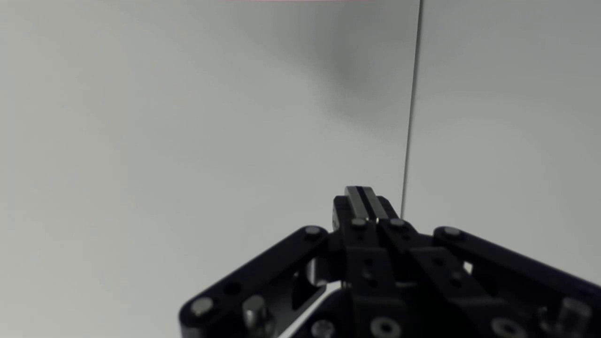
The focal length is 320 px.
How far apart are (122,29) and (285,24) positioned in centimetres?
11.6

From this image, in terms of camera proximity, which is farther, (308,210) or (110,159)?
(308,210)

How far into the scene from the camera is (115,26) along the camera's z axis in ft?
0.693

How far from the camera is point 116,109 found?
0.731 feet

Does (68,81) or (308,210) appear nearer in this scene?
(68,81)

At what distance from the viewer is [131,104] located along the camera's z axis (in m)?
0.224

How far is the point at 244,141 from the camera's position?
0.252m

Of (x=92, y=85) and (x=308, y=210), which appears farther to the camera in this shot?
(x=308, y=210)

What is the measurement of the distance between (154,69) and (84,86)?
1.80 inches

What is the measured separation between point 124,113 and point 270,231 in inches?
5.67

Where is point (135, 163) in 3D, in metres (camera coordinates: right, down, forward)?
(-0.117, -0.004, 0.235)

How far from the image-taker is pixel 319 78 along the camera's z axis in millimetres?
266

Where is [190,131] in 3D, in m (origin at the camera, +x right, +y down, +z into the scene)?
(-0.078, -0.027, 0.239)

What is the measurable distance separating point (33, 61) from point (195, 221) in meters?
0.149

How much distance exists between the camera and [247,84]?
0.245 metres

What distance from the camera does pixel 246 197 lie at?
26.3 cm

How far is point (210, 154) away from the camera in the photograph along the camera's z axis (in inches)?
9.73

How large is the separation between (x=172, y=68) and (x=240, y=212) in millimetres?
121

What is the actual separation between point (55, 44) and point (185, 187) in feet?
0.404

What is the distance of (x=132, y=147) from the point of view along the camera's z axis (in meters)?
0.231

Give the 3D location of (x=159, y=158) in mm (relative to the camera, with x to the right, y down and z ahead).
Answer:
(-101, -7, 238)
